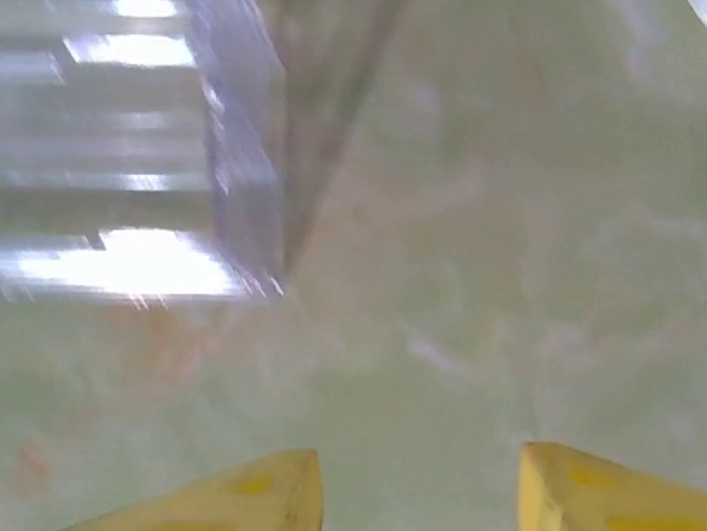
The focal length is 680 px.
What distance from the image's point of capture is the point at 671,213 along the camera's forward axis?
0.162 metres

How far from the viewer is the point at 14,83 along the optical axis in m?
0.175

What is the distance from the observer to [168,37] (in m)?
0.170

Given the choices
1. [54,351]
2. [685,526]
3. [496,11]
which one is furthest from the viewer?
[54,351]

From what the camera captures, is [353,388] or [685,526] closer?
[685,526]

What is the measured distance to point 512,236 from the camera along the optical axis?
0.167 metres

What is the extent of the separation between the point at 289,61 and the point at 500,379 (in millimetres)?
96

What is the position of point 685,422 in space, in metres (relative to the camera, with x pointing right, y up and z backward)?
(0.084, -0.040, -0.167)

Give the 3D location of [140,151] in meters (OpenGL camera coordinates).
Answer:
(-0.054, 0.029, -0.173)

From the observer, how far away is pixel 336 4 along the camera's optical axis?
6.48 inches

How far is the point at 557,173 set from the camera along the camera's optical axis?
164 millimetres

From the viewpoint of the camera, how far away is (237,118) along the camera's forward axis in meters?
0.170

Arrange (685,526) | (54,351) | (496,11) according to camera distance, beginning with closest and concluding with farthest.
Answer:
(685,526) < (496,11) < (54,351)

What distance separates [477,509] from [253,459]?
2.33 inches

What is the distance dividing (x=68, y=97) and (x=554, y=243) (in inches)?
5.06

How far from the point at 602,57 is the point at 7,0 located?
5.95 inches

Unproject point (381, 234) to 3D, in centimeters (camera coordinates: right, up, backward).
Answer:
(0.7, 0.8, -17.0)

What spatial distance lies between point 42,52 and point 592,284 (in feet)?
0.496

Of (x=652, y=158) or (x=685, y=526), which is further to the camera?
(x=652, y=158)

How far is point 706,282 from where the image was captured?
163 millimetres

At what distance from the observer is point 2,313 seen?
182 mm

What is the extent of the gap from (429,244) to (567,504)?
0.102 meters
